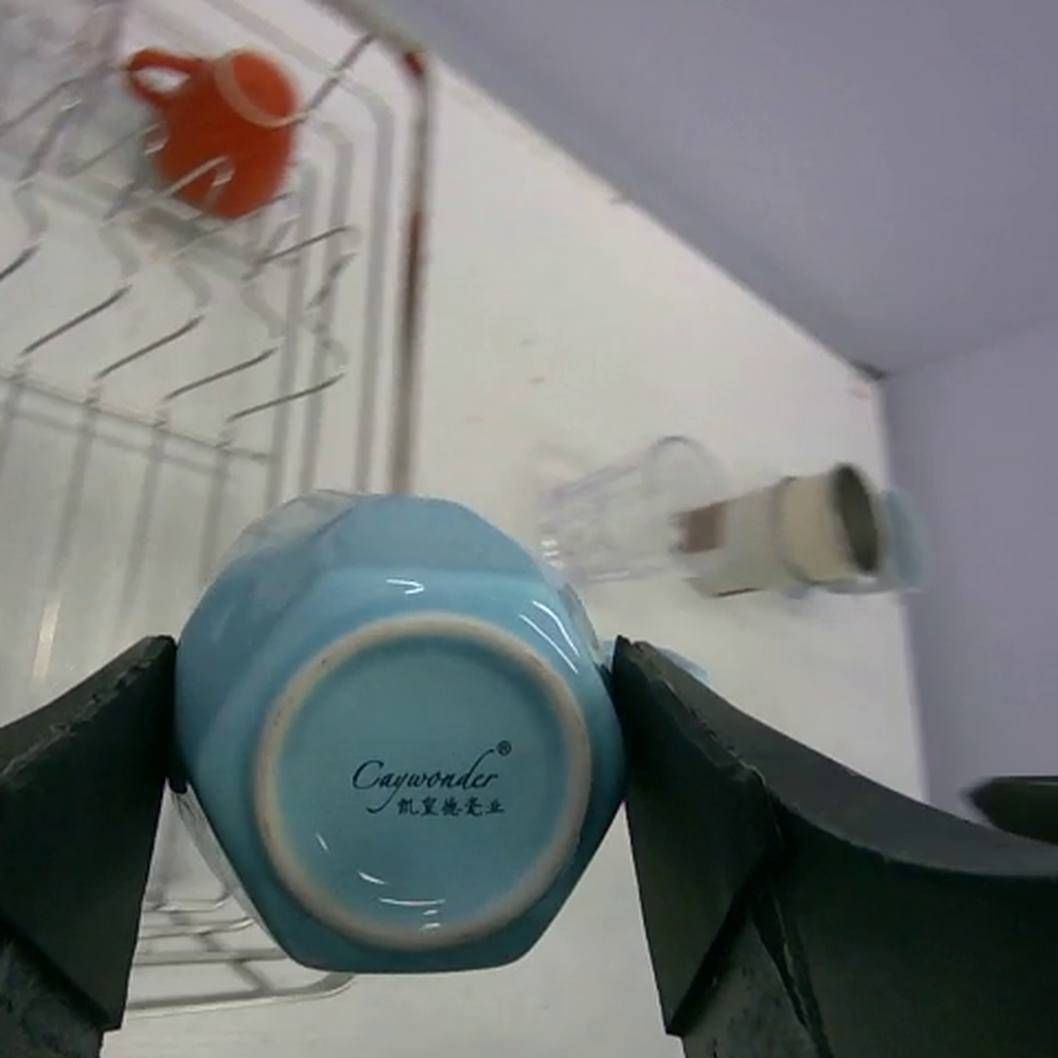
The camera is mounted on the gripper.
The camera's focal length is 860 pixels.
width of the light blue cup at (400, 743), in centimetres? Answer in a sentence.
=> The breadth of the light blue cup at (400, 743) is about 6.3 cm.
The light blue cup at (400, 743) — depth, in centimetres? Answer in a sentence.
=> The light blue cup at (400, 743) has a depth from the camera of 11.7 cm.
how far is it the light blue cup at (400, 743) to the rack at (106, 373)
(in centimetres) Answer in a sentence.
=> The direct distance between the light blue cup at (400, 743) and the rack at (106, 373) works out to 32.1 cm.
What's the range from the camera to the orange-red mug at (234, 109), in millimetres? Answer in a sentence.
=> The camera sees the orange-red mug at (234, 109) at a depth of 364 mm.
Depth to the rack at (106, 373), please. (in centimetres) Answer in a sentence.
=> The camera is separated from the rack at (106, 373) by 38.5 cm.
